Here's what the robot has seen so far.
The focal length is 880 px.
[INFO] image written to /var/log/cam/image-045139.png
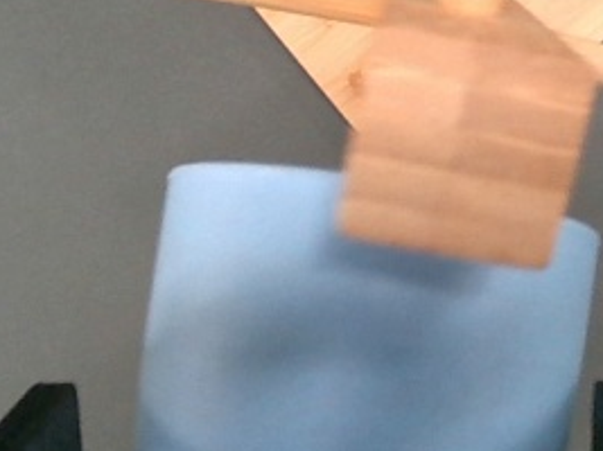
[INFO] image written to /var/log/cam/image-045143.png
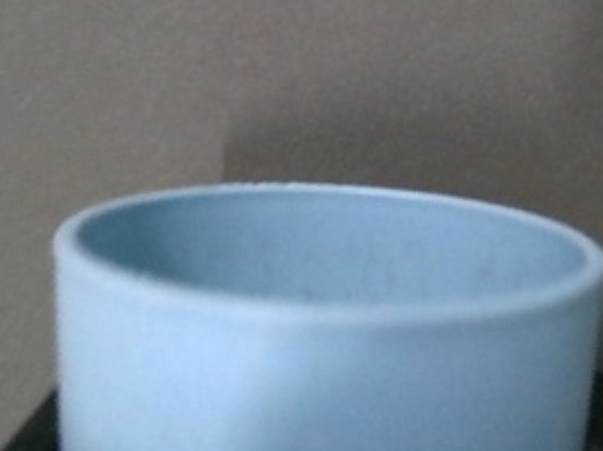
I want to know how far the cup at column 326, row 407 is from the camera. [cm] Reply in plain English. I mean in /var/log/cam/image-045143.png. From the lens, the cup at column 326, row 407 is about 10.1 centimeters away.
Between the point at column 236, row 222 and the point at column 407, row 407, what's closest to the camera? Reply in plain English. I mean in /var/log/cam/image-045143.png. From the camera's viewpoint, the closer of the point at column 236, row 222 and the point at column 407, row 407 is the point at column 407, row 407.
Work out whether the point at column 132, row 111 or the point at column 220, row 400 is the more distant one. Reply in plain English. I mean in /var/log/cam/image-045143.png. Looking at the point at column 132, row 111 and the point at column 220, row 400, the one further back is the point at column 132, row 111.
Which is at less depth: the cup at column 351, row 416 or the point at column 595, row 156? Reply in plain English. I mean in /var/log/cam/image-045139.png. Depth-wise, of the cup at column 351, row 416 and the point at column 595, row 156, the nearer is the cup at column 351, row 416.
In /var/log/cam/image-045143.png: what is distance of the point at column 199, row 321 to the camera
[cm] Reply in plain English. The range from the camera to the point at column 199, row 321 is 10.2 centimeters.
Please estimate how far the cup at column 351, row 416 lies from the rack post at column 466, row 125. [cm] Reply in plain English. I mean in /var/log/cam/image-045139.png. The 3D distance between the cup at column 351, row 416 and the rack post at column 466, row 125 comes to 5.4 centimeters.
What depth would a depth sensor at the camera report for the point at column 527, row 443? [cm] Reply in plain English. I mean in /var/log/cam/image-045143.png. The scene depth at the point at column 527, row 443 is 11.1 centimeters.
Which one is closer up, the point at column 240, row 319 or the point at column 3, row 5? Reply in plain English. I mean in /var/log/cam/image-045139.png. In the comparison between the point at column 240, row 319 and the point at column 3, row 5, the closer to the camera is the point at column 240, row 319.
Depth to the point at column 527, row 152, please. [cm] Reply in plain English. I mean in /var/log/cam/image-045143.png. The image puts the point at column 527, row 152 at a depth of 16.2 centimeters.
